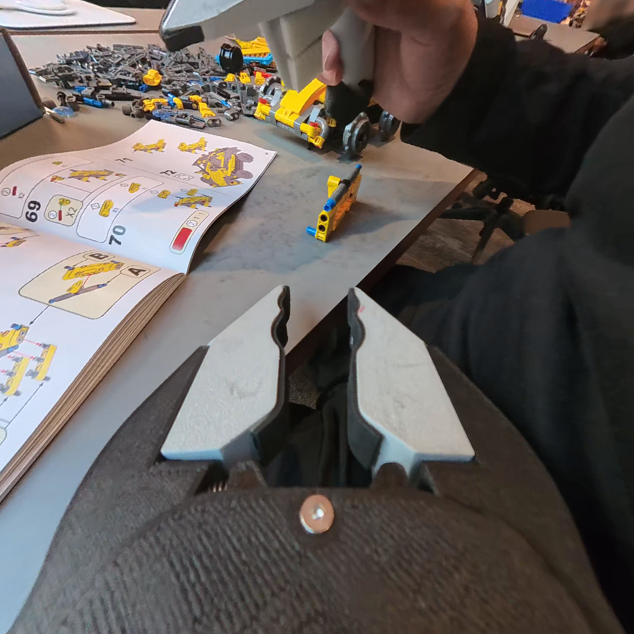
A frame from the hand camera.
Which of these is closer to the viewer: the point at (345, 597) or the point at (166, 222)? Reply in plain English.
The point at (345, 597) is nearer.
camera to the point at (142, 229) distance pls
Reply in plain English.
About 17.0 cm from the camera.
Let me know the depth of the point at (140, 567). Reply in plain English.
Maybe 4.4 cm.
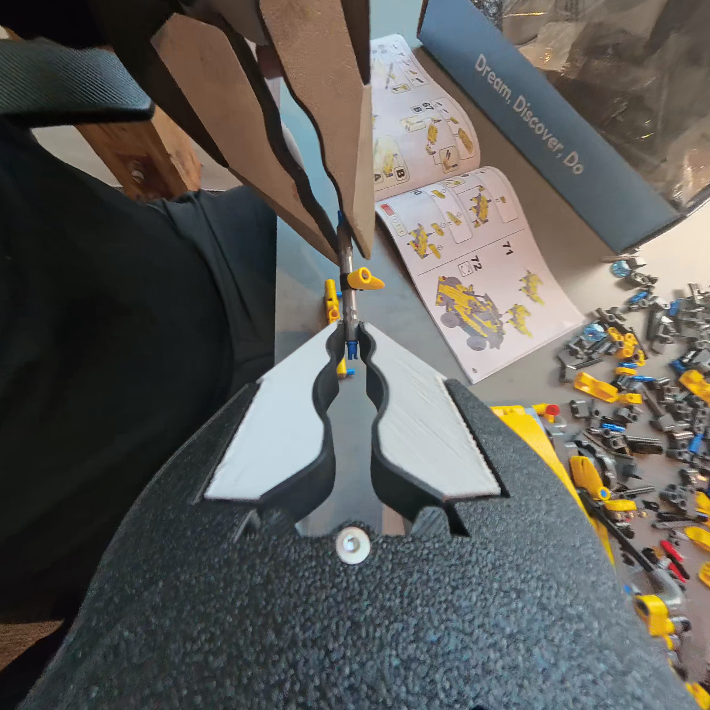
Which of these is closer to the viewer: the point at (580, 272) or the point at (148, 70)? Reply in plain English.
The point at (148, 70) is nearer.
camera to the point at (117, 19) distance pls
Reply in plain English.
About 9.9 cm from the camera.
Let me know the depth of the point at (315, 522). Reply in plain English.
Maybe 20.2 cm.
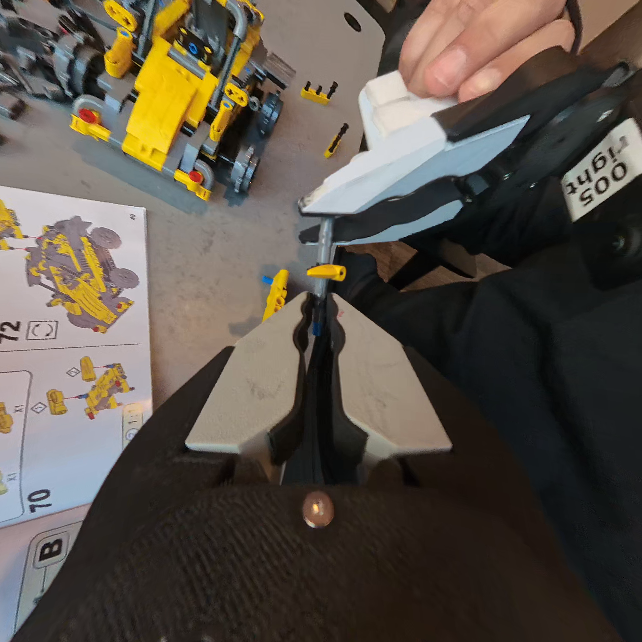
Which of these is closer to the viewer: the point at (335, 499) or the point at (312, 122)? Reply in plain English.
The point at (335, 499) is nearer.
camera to the point at (559, 325) distance pls
Reply in plain English.
About 22.7 cm from the camera.
Let me know the depth of the point at (573, 87). Reply in plain English.
Maybe 10.5 cm.
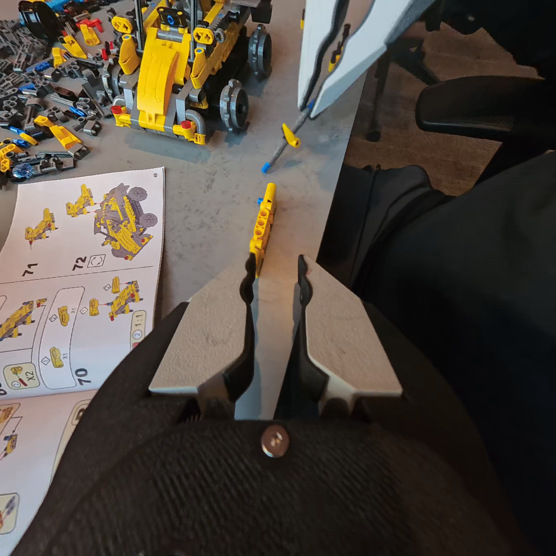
Which of these is closer to the viewer: the point at (281, 389) or the point at (228, 65)? Reply in plain English.
The point at (281, 389) is nearer.
camera to the point at (537, 420) distance pls
Reply in plain English.
About 11.4 cm from the camera.
Let me know the depth of the point at (174, 227). Reply in plain English.
Maybe 19.6 cm.
